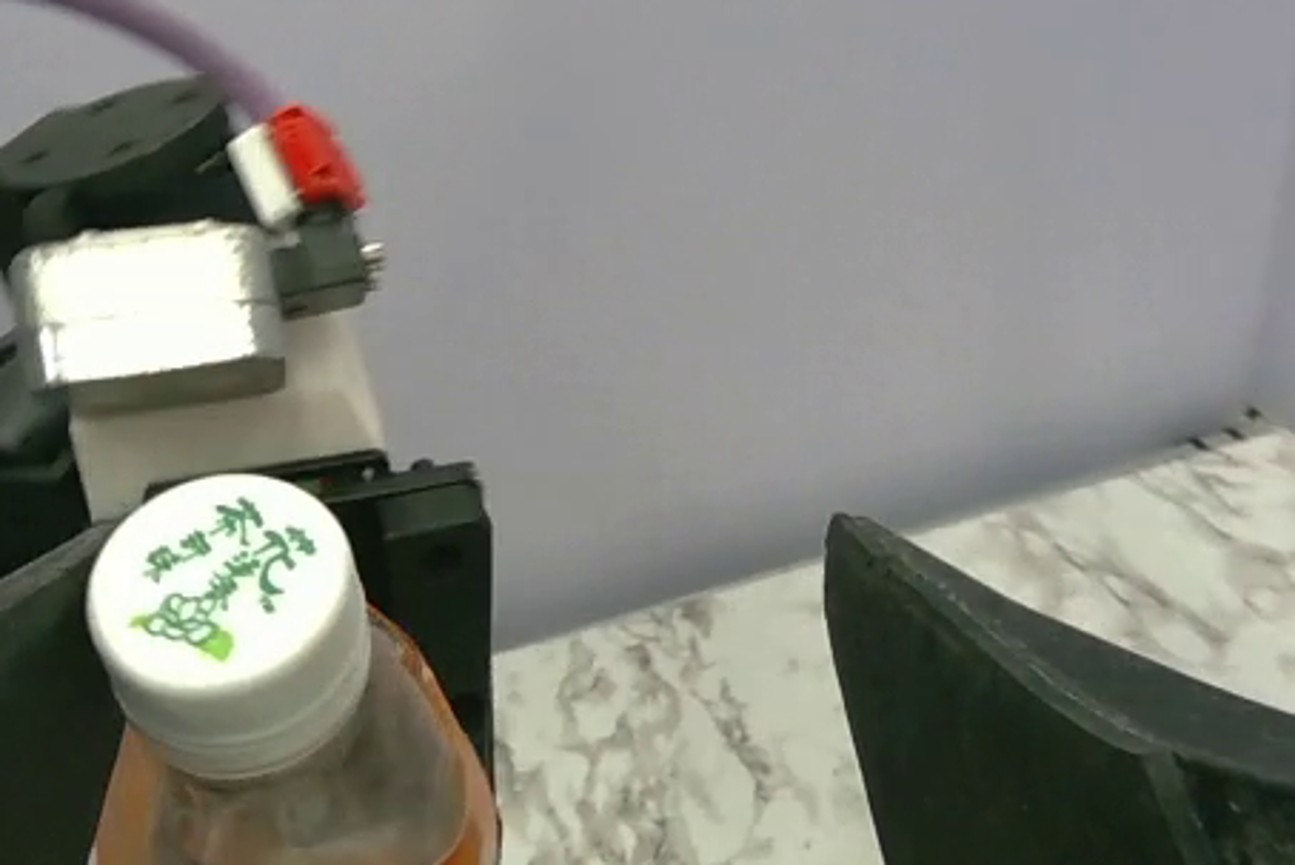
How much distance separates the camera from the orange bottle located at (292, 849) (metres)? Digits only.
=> 0.14
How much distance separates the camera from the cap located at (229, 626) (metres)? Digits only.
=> 0.12
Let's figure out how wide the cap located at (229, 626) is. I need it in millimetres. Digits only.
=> 27
